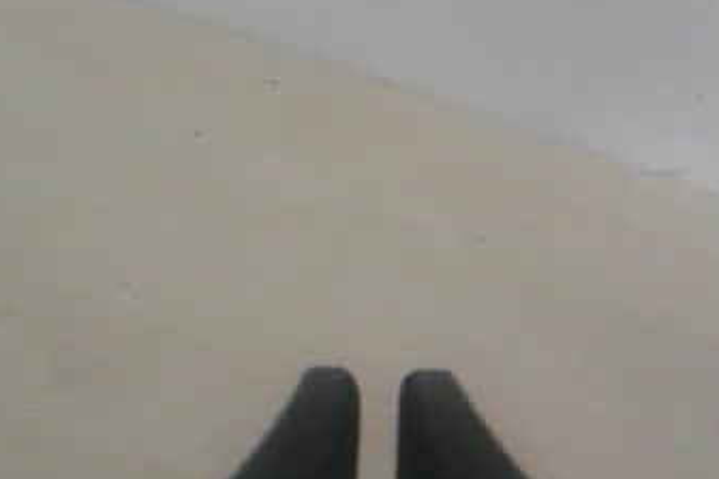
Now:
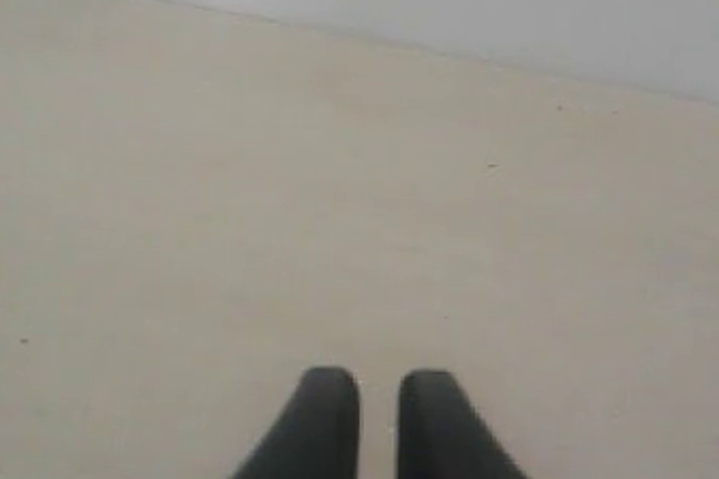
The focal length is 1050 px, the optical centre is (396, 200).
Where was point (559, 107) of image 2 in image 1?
[257, 81]
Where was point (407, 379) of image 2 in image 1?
on the gripper
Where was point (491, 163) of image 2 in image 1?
[177, 130]
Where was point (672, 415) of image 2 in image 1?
hidden
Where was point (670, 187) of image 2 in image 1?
[355, 173]
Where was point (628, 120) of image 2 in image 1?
[323, 103]
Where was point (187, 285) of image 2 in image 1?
out of view
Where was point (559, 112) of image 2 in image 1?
[256, 86]
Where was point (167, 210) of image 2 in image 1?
out of view
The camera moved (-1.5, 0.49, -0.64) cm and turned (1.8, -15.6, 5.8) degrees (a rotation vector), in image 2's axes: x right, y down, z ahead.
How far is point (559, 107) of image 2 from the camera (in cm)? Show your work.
Match in image 1: (257, 81)
Lens distortion: small
Without the rotation = (257, 81) rotated by (-1.8, 15.6, -5.8) degrees = (535, 115)
Disparity in x = 535 - 559 = -24 px
Pixels from centre = 535 - 396 = 139 px
Depth = (focal length * move right - pixels from centre * move ahead) / disparity = (1050 * (-1.5) - 139 * (-0.64)) / (-24) = (-1575 - (-88.96)) / (-24) = -1486.04 / (-24) = 61.9 cm
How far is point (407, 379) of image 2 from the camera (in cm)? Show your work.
Match in image 1: it moves with the camera, so can't triangulate
Depth: about 11.0 cm
